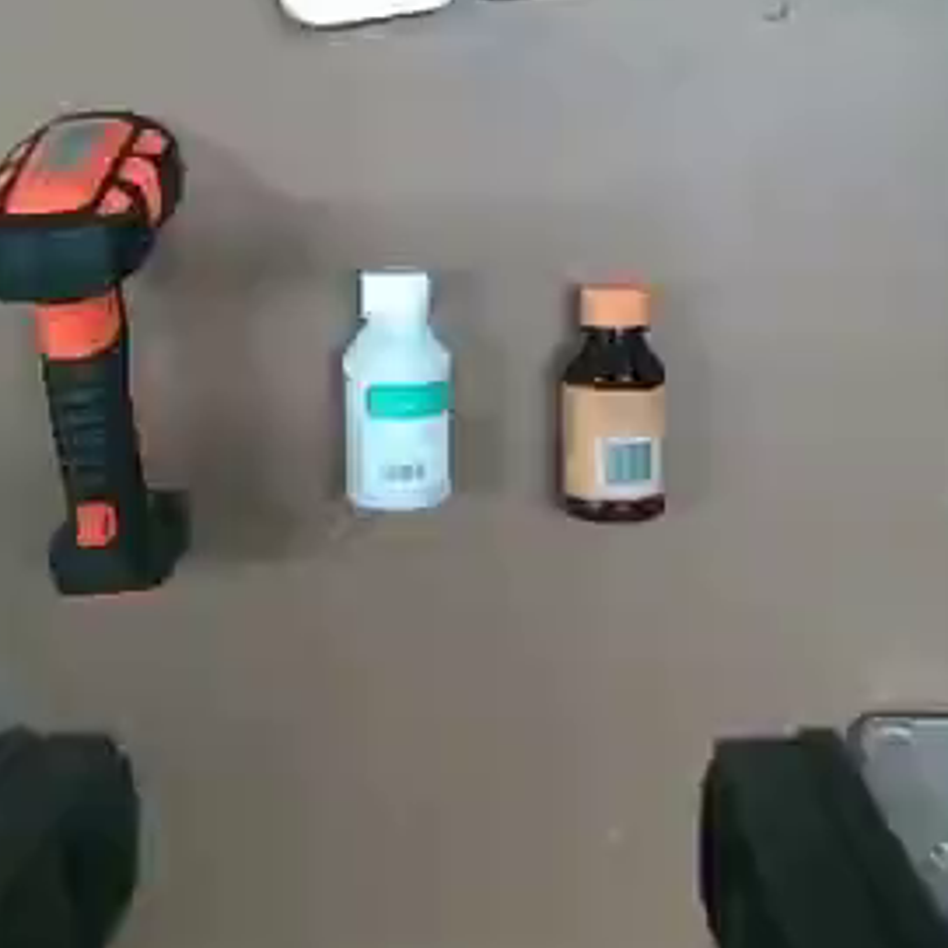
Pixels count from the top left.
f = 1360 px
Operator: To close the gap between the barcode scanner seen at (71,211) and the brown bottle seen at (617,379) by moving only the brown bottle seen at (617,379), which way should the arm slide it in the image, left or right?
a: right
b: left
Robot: b: left
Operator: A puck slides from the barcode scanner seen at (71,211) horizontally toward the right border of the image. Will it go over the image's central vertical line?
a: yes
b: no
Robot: a: yes
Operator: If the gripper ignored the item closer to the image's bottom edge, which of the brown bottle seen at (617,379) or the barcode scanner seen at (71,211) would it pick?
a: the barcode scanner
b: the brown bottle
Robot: a: the barcode scanner
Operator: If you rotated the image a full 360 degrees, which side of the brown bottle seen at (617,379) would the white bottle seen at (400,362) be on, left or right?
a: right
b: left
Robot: b: left
